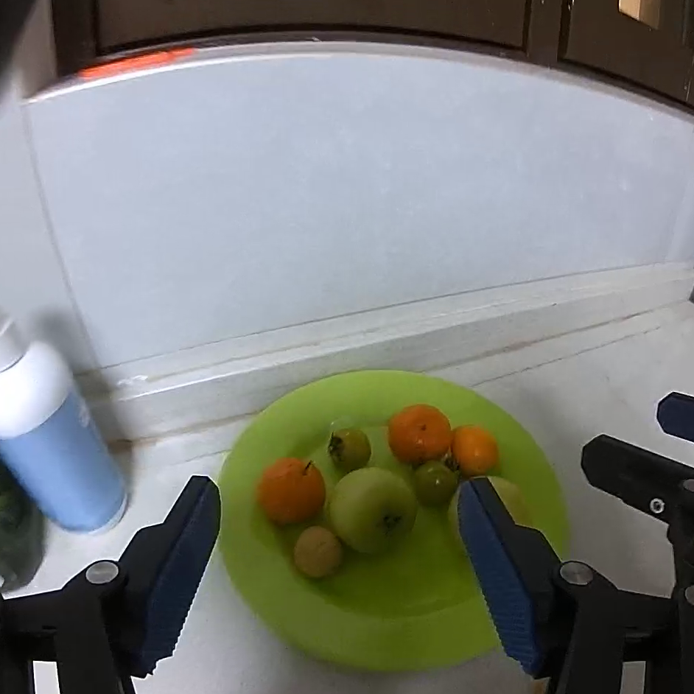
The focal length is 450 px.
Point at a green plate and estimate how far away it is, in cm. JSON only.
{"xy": [407, 608], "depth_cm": 22.7}
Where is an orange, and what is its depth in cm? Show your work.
Location: (419, 432)
Edge pixels: (388, 440), (450, 426)
Size in the image = √((450 - 388)² + (440 - 426)²) = 64 px
Real size ≈ 4.2 cm
Distance = focal length · real size / size in the image = 450 · 4.2 / 64 = 29.5 cm
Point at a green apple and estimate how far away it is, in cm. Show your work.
Location: (374, 505)
Edge pixels: (335, 532), (409, 484)
Size in the image = √((409 - 335)² + (532 - 484)²) = 88 px
Real size ≈ 4.8 cm
Distance = focal length · real size / size in the image = 450 · 4.8 / 88 = 24.5 cm
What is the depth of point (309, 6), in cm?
23.7
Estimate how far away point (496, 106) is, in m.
0.262
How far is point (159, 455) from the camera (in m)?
0.312
